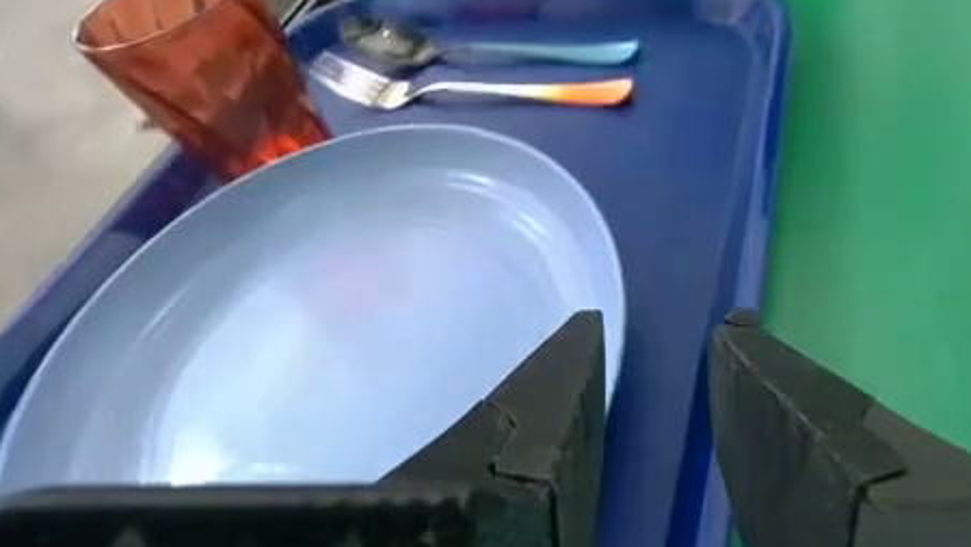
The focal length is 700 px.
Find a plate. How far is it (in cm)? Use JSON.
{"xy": [334, 305], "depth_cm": 34.6}
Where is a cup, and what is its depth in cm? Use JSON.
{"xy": [180, 37], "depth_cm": 34.4}
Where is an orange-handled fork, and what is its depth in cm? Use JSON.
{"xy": [366, 89], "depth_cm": 47.8}
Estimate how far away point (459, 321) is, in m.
0.33
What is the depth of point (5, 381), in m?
0.34
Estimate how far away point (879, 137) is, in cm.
35.2
